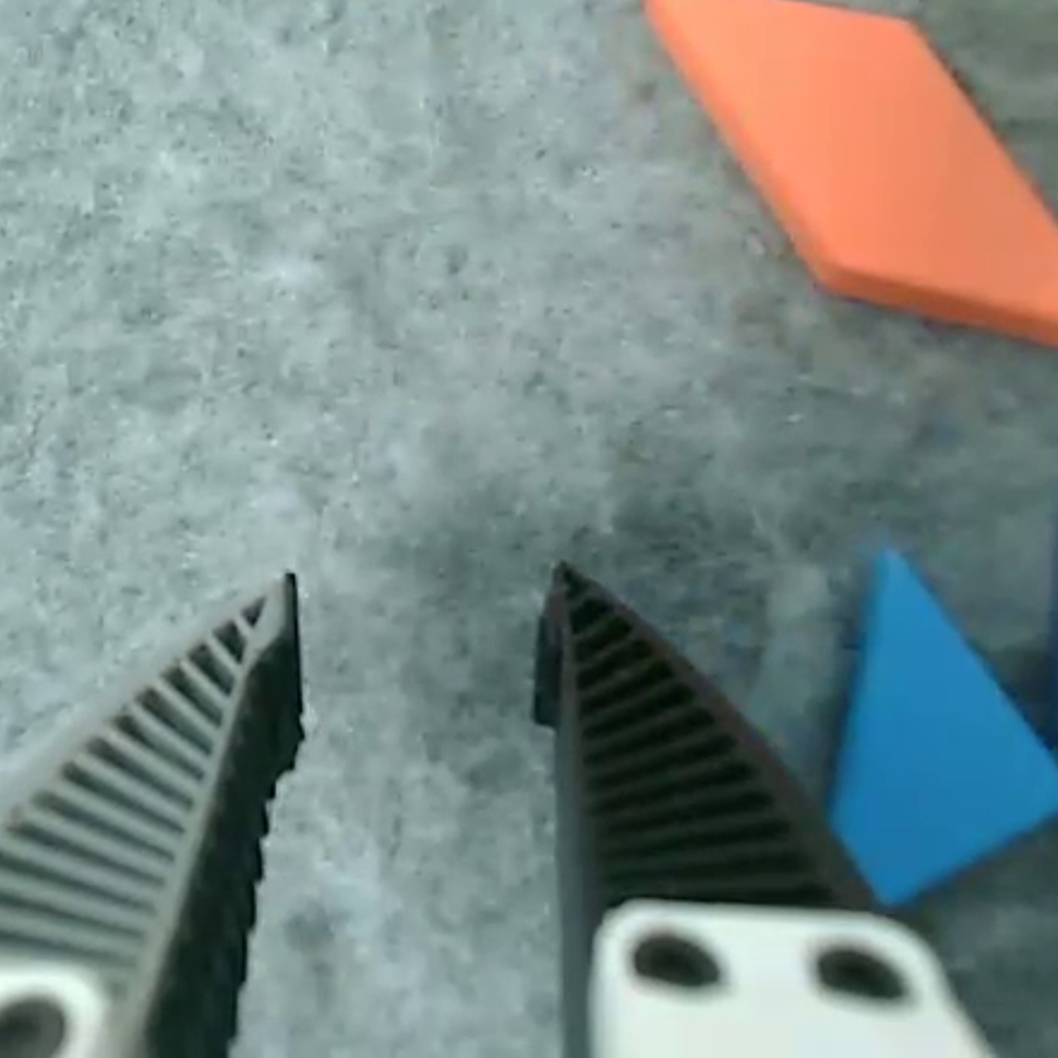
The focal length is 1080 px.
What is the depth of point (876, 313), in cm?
14.2
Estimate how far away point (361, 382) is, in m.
0.158
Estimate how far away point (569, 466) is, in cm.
14.9
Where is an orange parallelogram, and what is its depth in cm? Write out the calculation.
Location: (881, 171)
Endpoints: (790, 232), (968, 102)
Apparent size = √((968 - 790)² + (232 - 102)²) = 220 px
Actual size ≈ 2.6 cm
Depth = focal length · actual size / apparent size = 1080 · 2.6 / 220 = 12.8 cm
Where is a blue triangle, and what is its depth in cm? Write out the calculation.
Location: (946, 776)
Endpoints: (838, 777), (987, 672)
Apparent size = √((987 - 838)² + (777 - 672)²) = 182 px
Actual size ≈ 2.1 cm
Depth = focal length · actual size / apparent size = 1080 · 2.1 / 182 = 12.5 cm
